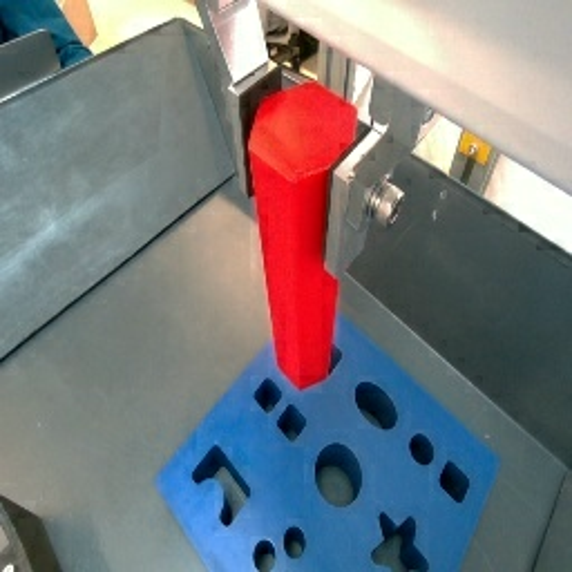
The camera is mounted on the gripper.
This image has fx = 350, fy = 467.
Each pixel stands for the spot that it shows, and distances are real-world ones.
### Straight-line distance, the spot at (170,166) to the spot at (195,157)? Reply in plain English.
A straight line from the spot at (170,166) to the spot at (195,157) would be 1.7 inches long.

### So how far away from us is the spot at (492,470) in this picture? Reply in plain English.
From the lens, the spot at (492,470) is about 12.5 inches away.

### Camera distance of the spot at (61,220)? Reply in plain English.
From the viewpoint of this photo, the spot at (61,220) is 18.3 inches away.

### Is it the case that the spot at (282,159) is closer to the camera than the spot at (376,336)?
Yes

### For my depth test, please say which of the spot at (195,157) and the spot at (537,365) is the farther object. Reply in plain English.
Between the spot at (195,157) and the spot at (537,365), the more distant from the lens is the spot at (195,157).

